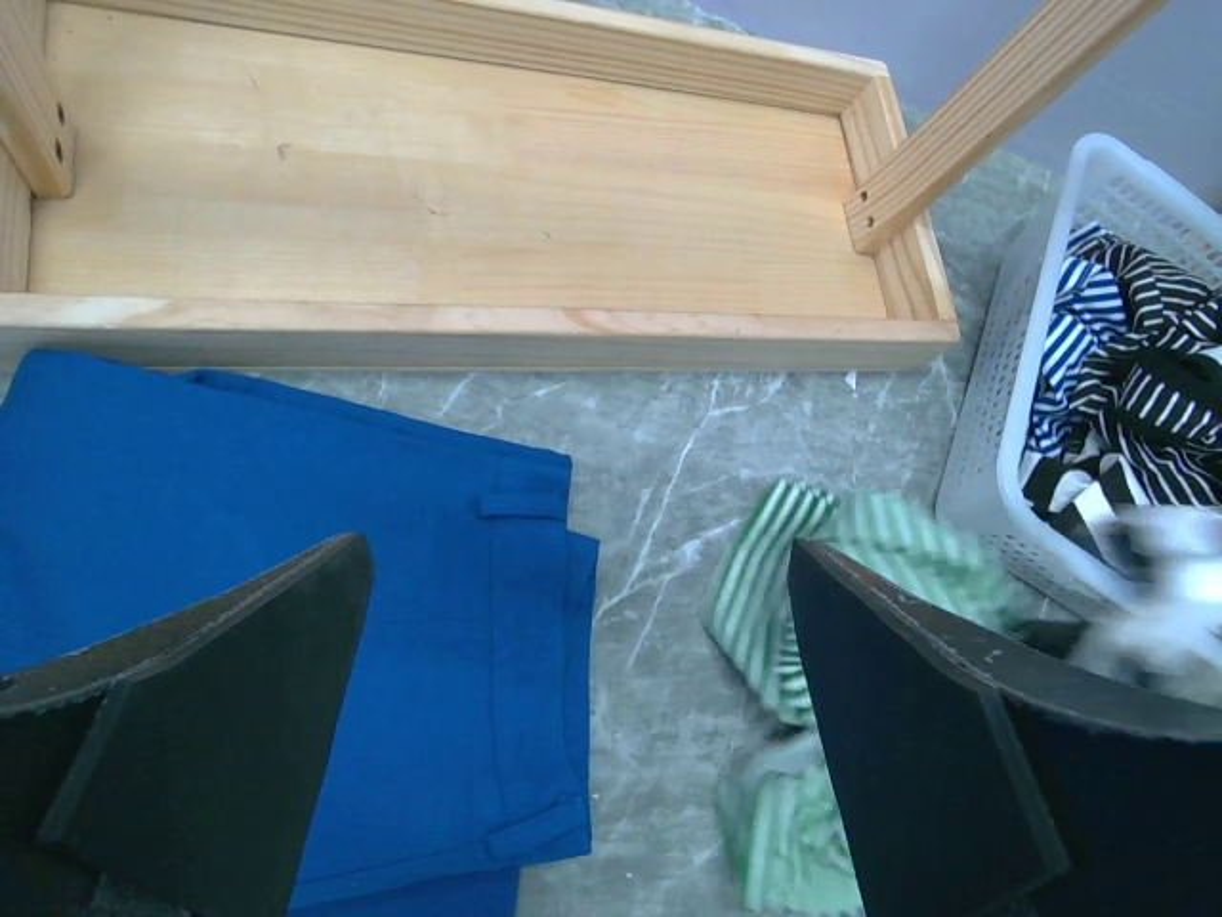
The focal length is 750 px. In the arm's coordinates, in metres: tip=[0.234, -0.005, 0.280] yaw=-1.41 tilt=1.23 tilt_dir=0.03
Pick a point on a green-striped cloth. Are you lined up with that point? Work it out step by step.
Green-striped cloth: at (778, 812)
Where the gripper would land, going straight down: (425, 647)
Gap right in the picture ≈ 0.198 m
Gap up in the picture ≈ -0.079 m
Picture right, in the arm's axes = (cos(yaw), sin(yaw)) = (cos(-1.41), sin(-1.41)) = (0.160, -0.987)
Picture up, in the arm's axes = (-sin(yaw), cos(yaw)) = (0.987, 0.160)
Move = gap right × picture right + gap up × picture up = 0.198 × (0.160, -0.987) + (-0.079) × (0.987, 0.160) = (-0.046, -0.208) m
Goal = tip + move = (0.234, -0.005) + (-0.046, -0.208) = (0.188, -0.213) m
Length of the move = √((-0.046)² + (-0.208)²) = 0.213 m
Lined up (within 0.02 m)? 0.213 ≥ 0.02, so no
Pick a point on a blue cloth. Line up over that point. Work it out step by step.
Blue cloth: at (197, 478)
Where the gripper would land, going straight down: (425, 647)
Gap right in the picture ≈ -0.112 m
Gap up in the picture ≈ 0.071 m
Picture right, in the arm's axes = (cos(yaw), sin(yaw)) = (cos(-1.41), sin(-1.41)) = (0.160, -0.987)
Picture up, in the arm's axes = (-sin(yaw), cos(yaw)) = (0.987, 0.160)
Move = gap right × picture right + gap up × picture up = -0.112 × (0.160, -0.987) + 0.071 × (0.987, 0.160) = (0.052, 0.122) m
Goal = tip + move = (0.234, -0.005) + (0.052, 0.122) = (0.286, 0.117) m
Length of the move = √(0.052² + 0.122²) = 0.133 m
Lined up before the move (within 0.02 m)? 0.133 ≥ 0.02, so no
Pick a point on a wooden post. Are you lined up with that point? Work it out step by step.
Wooden post: at (1066, 37)
Where the gripper would land, going straight down: (425, 647)
Gap right in the picture ≈ 0.286 m
Gap up in the picture ≈ 0.319 m
Picture right, in the arm's axes = (cos(yaw), sin(yaw)) = (cos(-1.41), sin(-1.41)) = (0.160, -0.987)
Picture up, in the arm's axes = (-sin(yaw), cos(yaw)) = (0.987, 0.160)
Move = gap right × picture right + gap up × picture up = 0.286 × (0.160, -0.987) + 0.319 × (0.987, 0.160) = (0.361, -0.231) m
Goal = tip + move = (0.234, -0.005) + (0.361, -0.231) = (0.595, -0.236) m
Length of the move = √(0.361² + (-0.231)²) = 0.429 m
Lined up (within 0.02 m)? 0.429 ≥ 0.02, so no
